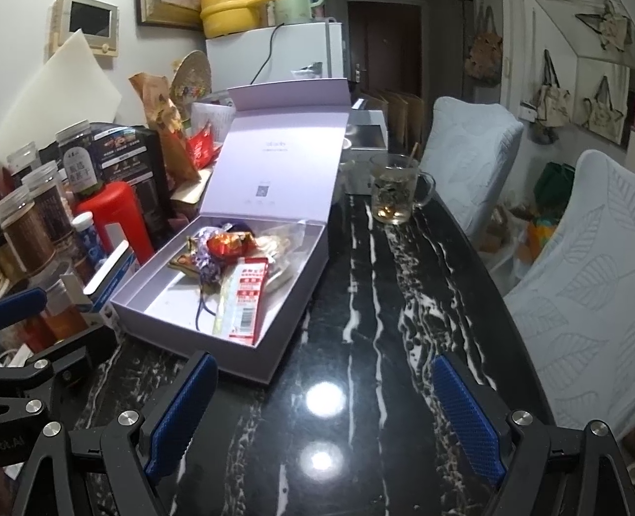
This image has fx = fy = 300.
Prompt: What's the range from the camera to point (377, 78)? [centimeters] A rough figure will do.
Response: about 333 cm

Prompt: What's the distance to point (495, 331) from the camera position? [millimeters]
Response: about 315 mm

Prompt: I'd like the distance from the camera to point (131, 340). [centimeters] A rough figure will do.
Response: about 34 cm

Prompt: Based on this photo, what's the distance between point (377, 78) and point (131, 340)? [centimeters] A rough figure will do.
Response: about 397 cm

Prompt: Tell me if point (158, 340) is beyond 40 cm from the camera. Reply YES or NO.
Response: NO

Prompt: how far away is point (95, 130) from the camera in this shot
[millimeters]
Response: about 385 mm

